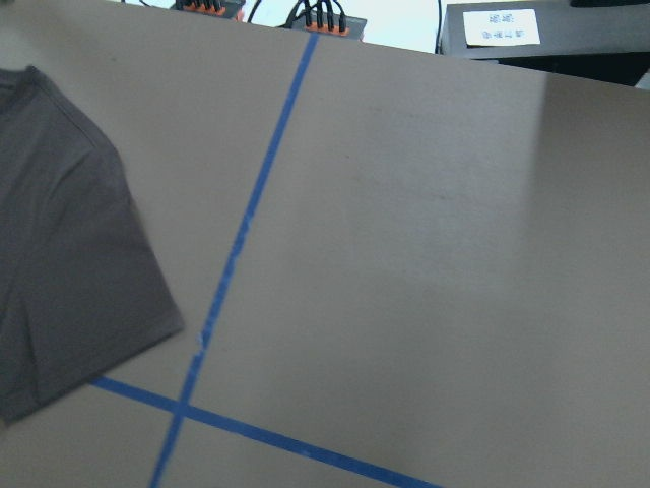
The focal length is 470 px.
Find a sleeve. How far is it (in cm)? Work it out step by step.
Pixel: (98, 302)
Edges: (21, 295), (149, 246)
Size in the image = √((149 - 21)² + (295 - 246)²) = 137 px
True size ≈ 13.0 cm
Distance = focal length · true size / size in the image = 470 · 13.0 / 137 = 44.6 cm
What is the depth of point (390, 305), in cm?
41.2
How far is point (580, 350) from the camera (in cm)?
38.5
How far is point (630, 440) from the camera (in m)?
0.360
